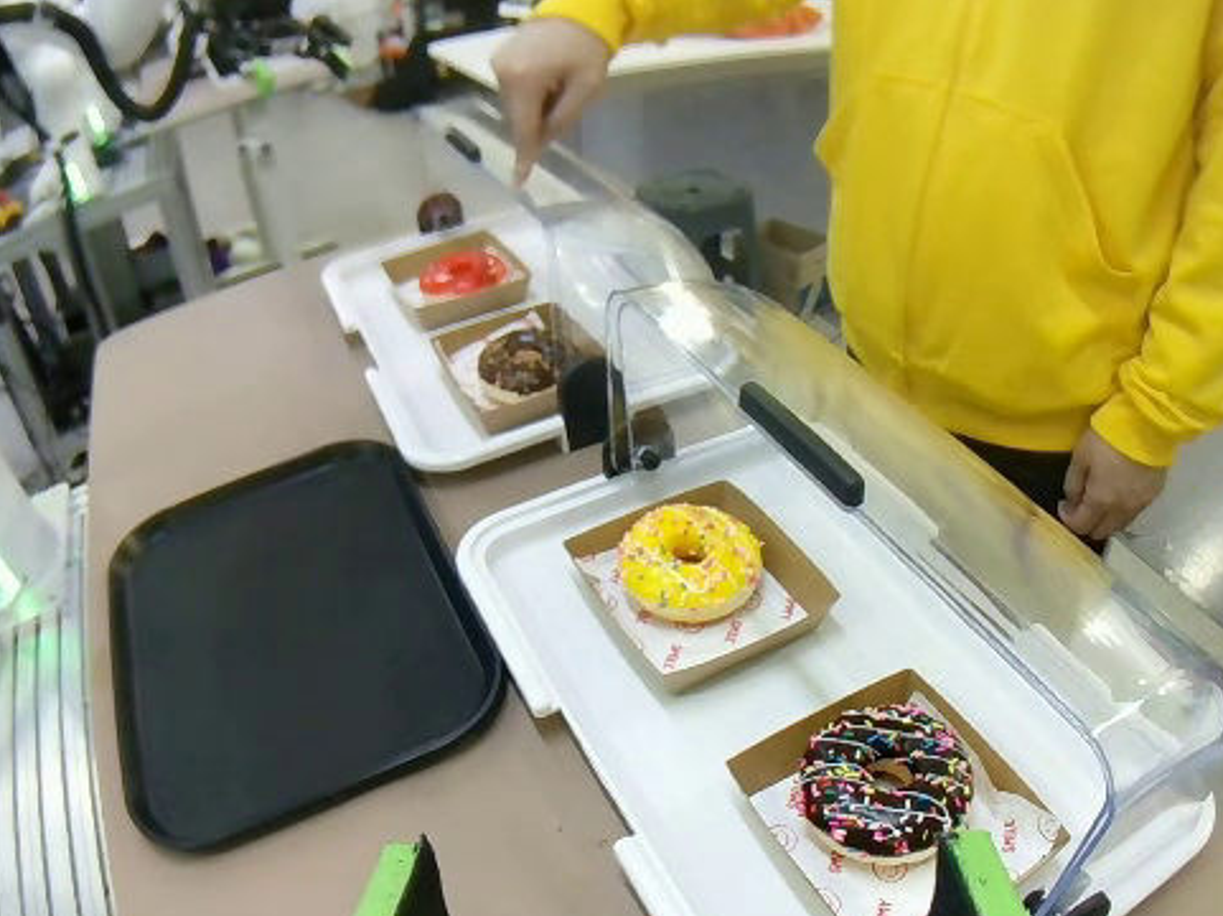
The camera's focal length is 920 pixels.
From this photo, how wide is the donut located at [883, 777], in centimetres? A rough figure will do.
9 centimetres

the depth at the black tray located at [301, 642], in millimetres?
580 millimetres

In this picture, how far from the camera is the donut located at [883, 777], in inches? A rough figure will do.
18 inches

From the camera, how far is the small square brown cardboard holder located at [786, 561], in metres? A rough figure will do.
0.61 metres

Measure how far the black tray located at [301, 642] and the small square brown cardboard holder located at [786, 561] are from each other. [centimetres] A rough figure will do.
34 centimetres

